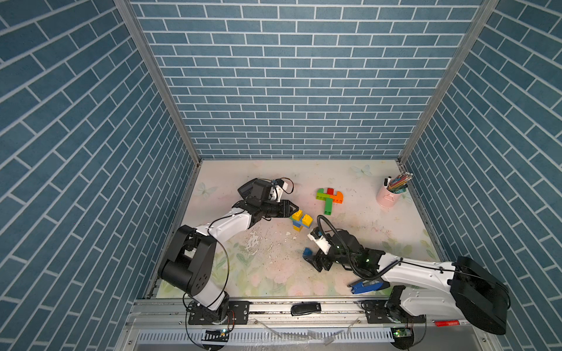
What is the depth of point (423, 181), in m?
1.090
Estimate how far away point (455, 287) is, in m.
0.439
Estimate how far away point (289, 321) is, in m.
0.743
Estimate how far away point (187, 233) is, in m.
0.472
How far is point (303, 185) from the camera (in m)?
1.117
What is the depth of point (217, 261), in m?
0.871
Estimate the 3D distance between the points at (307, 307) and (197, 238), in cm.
47.3
